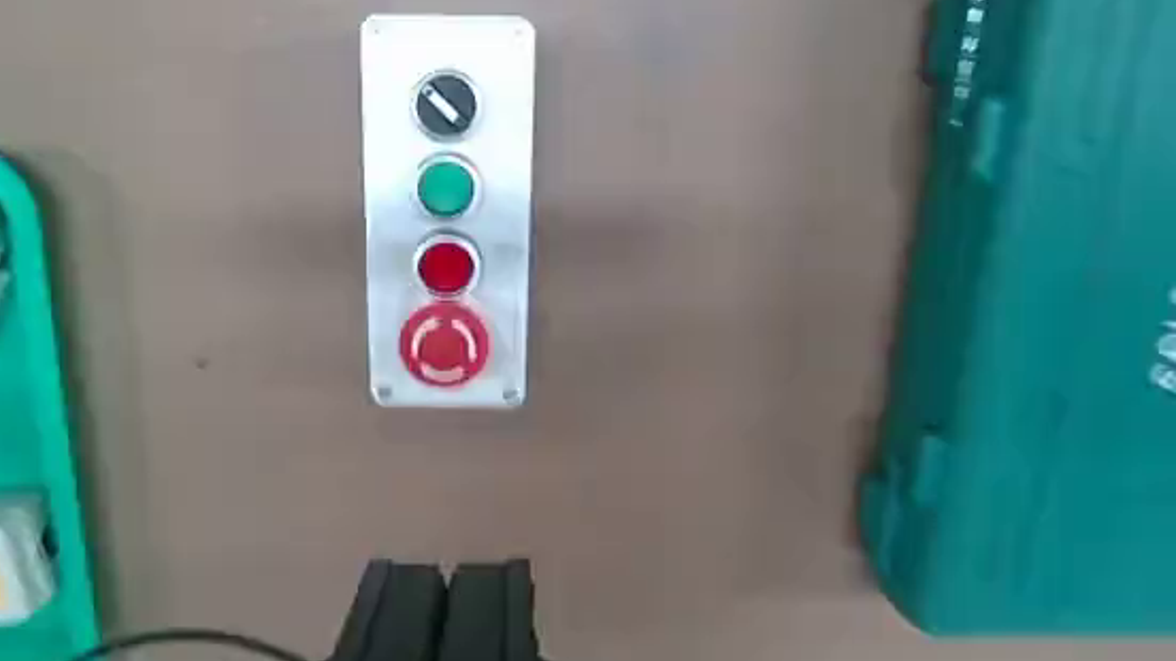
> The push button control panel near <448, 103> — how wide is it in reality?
Roughly 70 mm
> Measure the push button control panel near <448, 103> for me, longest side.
Roughly 165 mm
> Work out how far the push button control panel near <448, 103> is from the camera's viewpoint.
Roughly 321 mm
